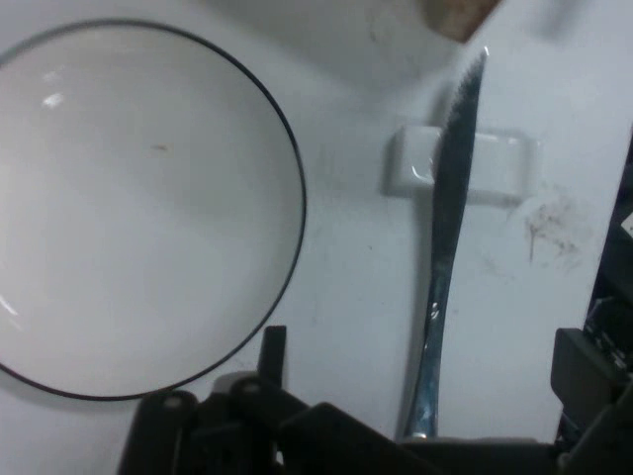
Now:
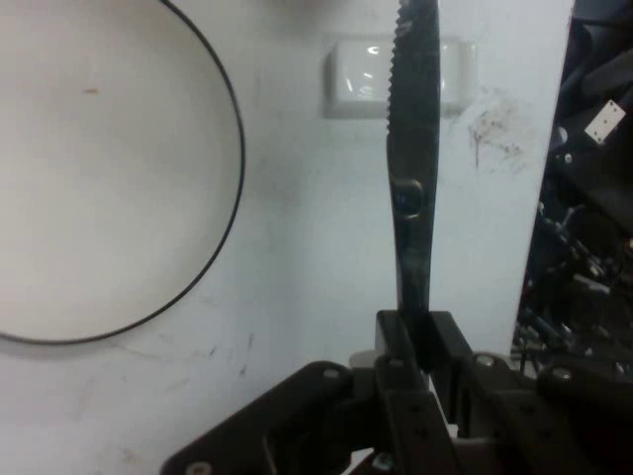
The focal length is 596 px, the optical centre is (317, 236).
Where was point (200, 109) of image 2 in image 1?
[265, 174]
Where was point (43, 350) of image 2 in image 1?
[79, 397]
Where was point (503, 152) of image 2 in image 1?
[558, 248]
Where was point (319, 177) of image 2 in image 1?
[373, 252]
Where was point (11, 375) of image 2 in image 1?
[43, 419]
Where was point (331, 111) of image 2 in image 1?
[392, 189]
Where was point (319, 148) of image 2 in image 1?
[376, 224]
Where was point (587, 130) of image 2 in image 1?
[623, 224]
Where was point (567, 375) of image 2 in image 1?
on the gripper
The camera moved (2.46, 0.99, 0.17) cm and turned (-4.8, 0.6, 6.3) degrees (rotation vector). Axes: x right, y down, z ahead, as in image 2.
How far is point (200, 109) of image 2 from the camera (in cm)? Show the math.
Same point in image 1: (265, 174)
Lens distortion: small
Corrected for the turn = (265, 174) rotated by (4.8, -0.6, -6.3) degrees = (249, 130)
Shift in x = 249 − 200 = 49 px
Pixels from centre = 249 − 317 = -68 px
Depth = (focal length × move right − pixels from centre × move ahead) / shift = (596 × 2.46 − (-68) × 0.17) / 49 = (1466.16 − (-11.56)) / 49 = 1477.72 / 49 = 30.2 cm
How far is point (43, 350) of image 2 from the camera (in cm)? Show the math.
Same point in image 1: (79, 397)
Lens distortion: small
Corrected for the turn = (79, 397) rotated by (4.8, -0.6, -6.3) degrees = (93, 370)
Shift in x = 93 − 43 = 50 px
Pixels from centre = 93 − 317 = -224 px
Depth = (focal length × move right − pixels from centre × move ahead) / shift = (596 × 2.46 − (-224) × 0.17) / 50 = (1466.16 − (-38.08)) / 50 = 1504.24 / 50 = 30.1 cm
